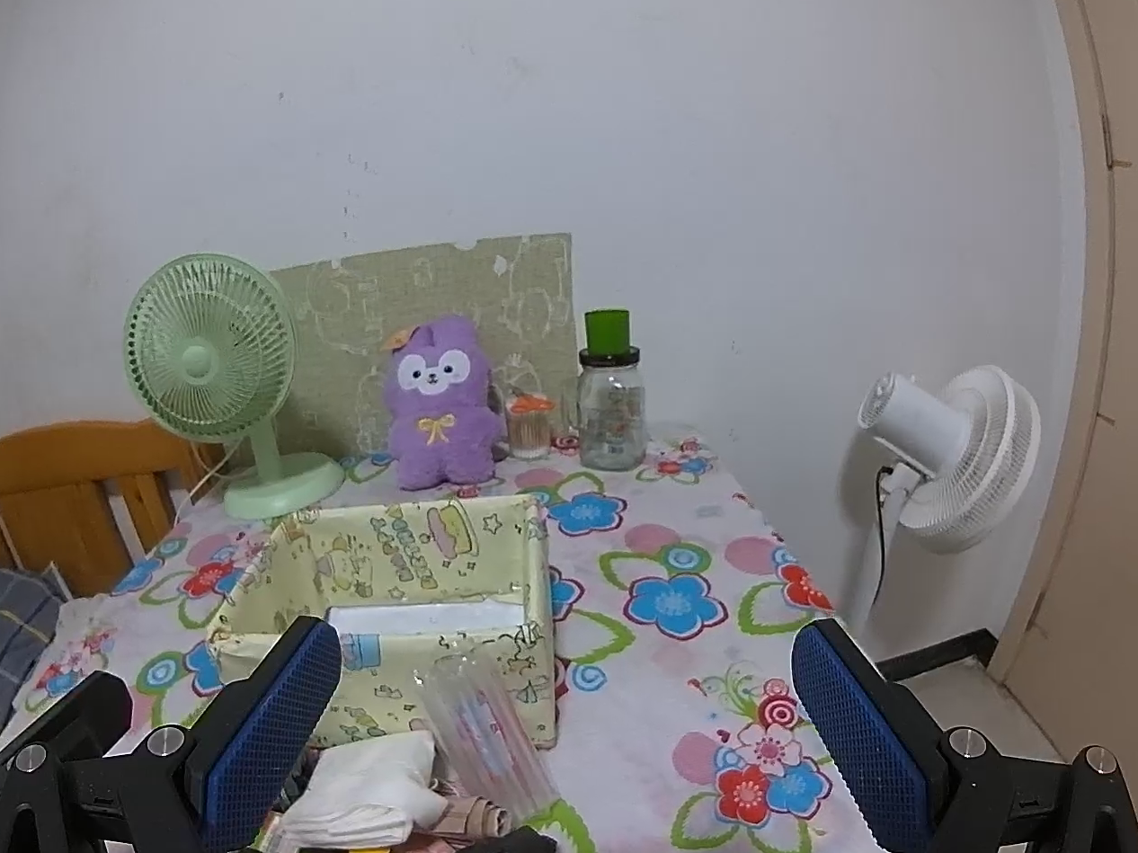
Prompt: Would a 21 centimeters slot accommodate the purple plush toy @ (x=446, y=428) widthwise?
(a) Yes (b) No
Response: a

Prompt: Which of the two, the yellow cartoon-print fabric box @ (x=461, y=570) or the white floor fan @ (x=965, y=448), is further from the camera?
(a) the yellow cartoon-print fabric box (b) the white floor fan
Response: b

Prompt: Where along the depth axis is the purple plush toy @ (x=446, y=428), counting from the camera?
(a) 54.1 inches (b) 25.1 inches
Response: b

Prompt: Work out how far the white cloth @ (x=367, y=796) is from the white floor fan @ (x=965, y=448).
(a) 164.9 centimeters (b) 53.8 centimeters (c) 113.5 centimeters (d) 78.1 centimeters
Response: d

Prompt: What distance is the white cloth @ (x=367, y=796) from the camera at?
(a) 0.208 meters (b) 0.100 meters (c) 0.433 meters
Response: a

